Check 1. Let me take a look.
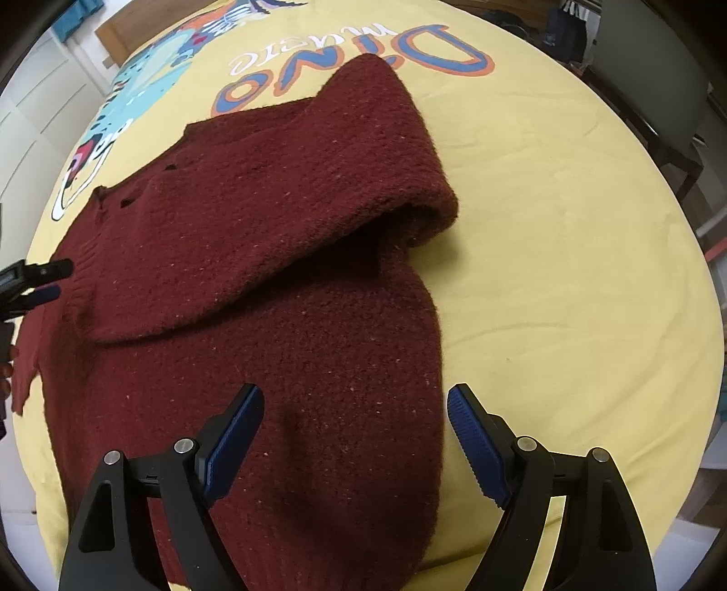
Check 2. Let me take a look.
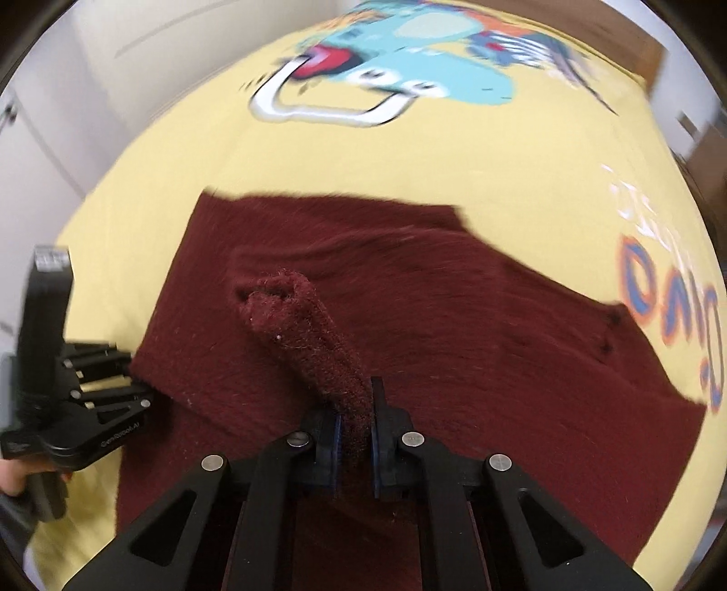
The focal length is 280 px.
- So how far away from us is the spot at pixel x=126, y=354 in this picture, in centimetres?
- Close to 15.8 centimeters.
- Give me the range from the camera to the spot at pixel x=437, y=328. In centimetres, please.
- Roughly 14.5 centimeters from the viewpoint.
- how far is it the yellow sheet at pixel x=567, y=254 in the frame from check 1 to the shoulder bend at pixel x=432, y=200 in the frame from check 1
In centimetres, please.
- They're about 11.0 centimeters apart.
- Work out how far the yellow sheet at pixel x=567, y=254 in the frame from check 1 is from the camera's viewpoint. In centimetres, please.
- Estimated at 14.7 centimeters.
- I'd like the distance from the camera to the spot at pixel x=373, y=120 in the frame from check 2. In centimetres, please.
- Close to 26.0 centimeters.
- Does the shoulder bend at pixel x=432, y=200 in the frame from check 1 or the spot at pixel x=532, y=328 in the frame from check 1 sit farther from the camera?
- The spot at pixel x=532, y=328 in the frame from check 1 is deeper.
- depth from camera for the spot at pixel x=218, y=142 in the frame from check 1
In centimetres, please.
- Close to 20.2 centimeters.
